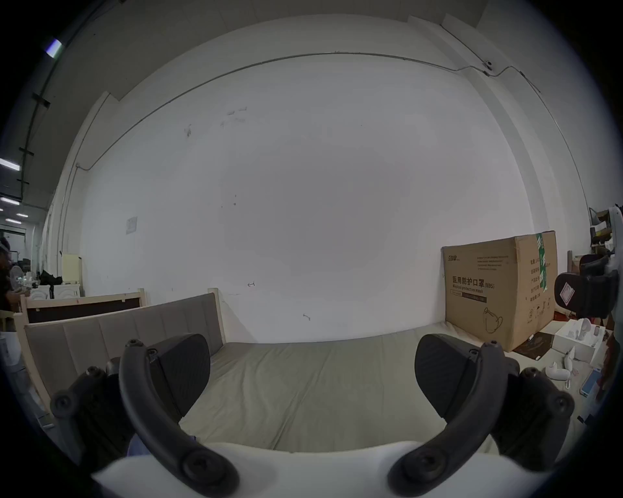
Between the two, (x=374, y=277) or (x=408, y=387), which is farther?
(x=374, y=277)

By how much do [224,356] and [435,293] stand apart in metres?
1.357

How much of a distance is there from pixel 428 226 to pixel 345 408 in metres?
1.113

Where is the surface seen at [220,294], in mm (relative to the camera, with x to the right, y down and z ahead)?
(-614, 298, 1119)

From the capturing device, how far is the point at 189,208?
1.181 meters

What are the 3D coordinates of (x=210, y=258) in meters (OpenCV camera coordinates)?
(-0.692, 0.062, 1.141)

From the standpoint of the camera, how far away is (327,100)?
1.160 metres

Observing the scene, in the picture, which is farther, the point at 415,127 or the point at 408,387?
the point at 415,127

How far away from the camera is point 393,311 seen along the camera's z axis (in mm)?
1027

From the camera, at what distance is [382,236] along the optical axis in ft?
3.504

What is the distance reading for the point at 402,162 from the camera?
108.5 cm

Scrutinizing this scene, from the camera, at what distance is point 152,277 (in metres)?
1.165

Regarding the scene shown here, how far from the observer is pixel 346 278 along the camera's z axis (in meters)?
1.067

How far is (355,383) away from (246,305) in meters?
0.800

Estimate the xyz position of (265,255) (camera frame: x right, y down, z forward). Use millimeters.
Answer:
(-284, 34, 1113)

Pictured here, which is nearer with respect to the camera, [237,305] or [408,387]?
[408,387]

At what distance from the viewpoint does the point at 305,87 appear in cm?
118.9

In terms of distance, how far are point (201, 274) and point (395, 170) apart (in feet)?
4.940

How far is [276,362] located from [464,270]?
112.3 centimetres

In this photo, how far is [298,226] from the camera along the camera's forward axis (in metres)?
1.109

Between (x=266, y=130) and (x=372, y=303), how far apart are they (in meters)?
1.422
